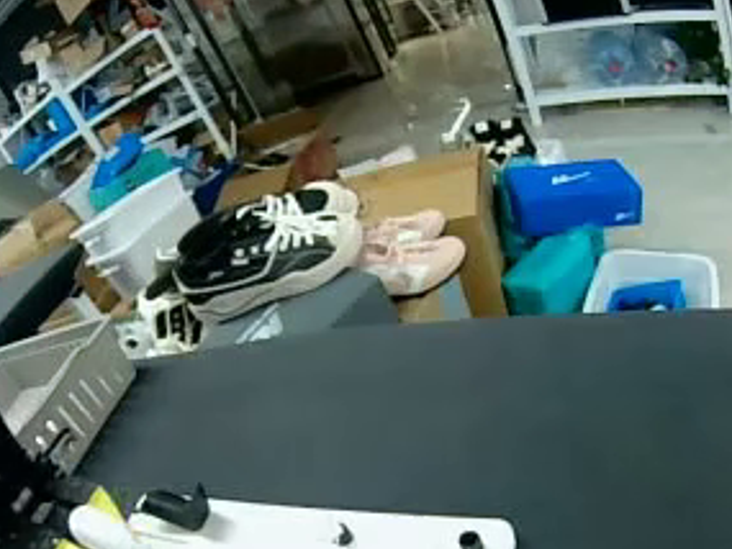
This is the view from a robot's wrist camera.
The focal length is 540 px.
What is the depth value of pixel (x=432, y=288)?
Depth: 0.935 m.

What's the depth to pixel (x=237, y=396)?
Estimated at 0.469 m.

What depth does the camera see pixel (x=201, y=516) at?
It's 0.329 m away.

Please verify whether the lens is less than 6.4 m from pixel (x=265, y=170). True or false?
true

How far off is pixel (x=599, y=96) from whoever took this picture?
The camera is 2.693 m from pixel (x=599, y=96).

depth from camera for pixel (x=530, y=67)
Depth: 2.908 m.

